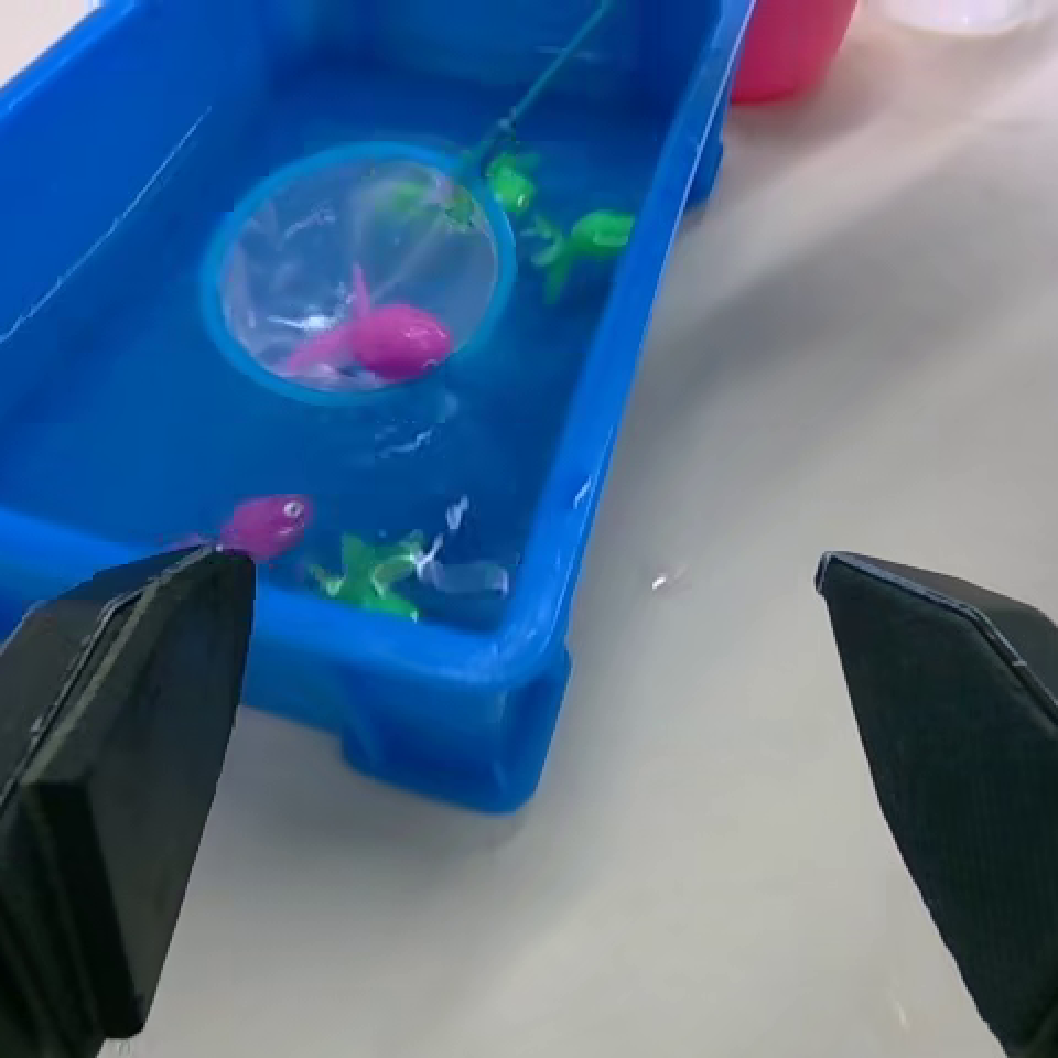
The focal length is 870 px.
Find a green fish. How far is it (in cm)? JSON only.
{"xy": [371, 574], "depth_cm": 21.0}
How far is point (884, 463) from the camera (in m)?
0.265
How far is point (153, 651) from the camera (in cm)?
6.7
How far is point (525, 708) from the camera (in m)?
0.193
